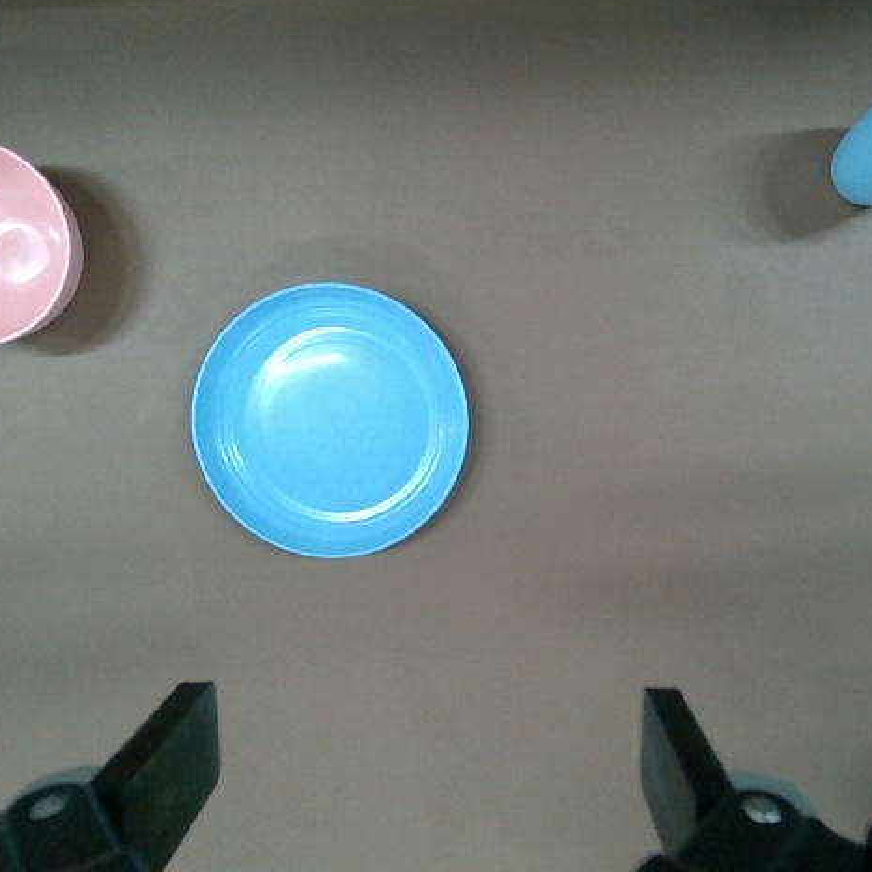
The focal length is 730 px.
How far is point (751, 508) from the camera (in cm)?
55.6
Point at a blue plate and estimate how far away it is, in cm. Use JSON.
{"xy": [327, 393], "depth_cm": 53.8}
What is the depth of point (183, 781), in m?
0.133
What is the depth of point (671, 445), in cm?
55.1
